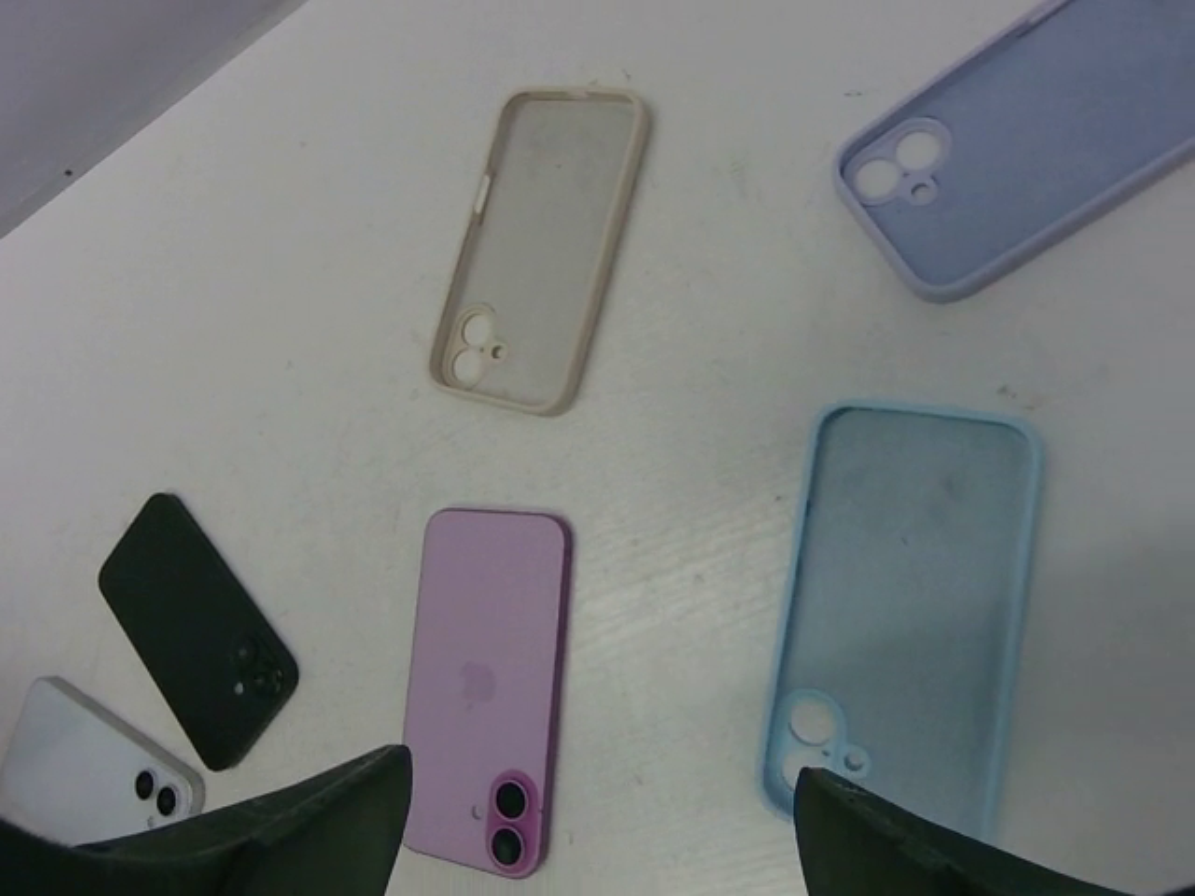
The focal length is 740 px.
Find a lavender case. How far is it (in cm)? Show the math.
Position in the image: (1065, 116)
Edges: (983, 48), (1095, 215)
Size in the image = √((1095 − 983)² + (215 − 48)²) = 201 px
Actual size ≈ 7.0 cm
Distance = focal length × actual size / size in the image = 740 × 7.0 / 201 = 25.8 cm
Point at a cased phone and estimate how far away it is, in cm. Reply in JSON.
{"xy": [226, 672], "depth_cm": 33.8}
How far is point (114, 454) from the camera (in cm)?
38.6
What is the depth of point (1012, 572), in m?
0.233
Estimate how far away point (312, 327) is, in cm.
34.9
